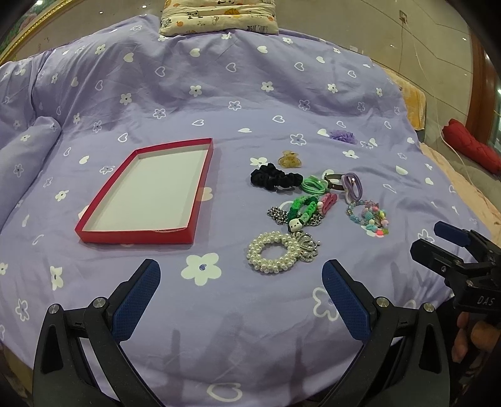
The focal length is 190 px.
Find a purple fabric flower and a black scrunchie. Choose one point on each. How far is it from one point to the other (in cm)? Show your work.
Purple fabric flower: pixel (345, 136), depth ≈ 45.5 cm
Black scrunchie: pixel (268, 177), depth ≈ 32.3 cm
Gap in the image plane ≈ 28.0 cm
Depth gap = 45.5 − 32.3 = 13.2 cm
Total distance = √(gap in the image plane² + depth gap²) = √(28.0² + 13.2²) = 31.0 cm
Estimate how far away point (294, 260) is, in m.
0.201
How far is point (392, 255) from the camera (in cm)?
19.5
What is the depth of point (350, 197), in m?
0.292
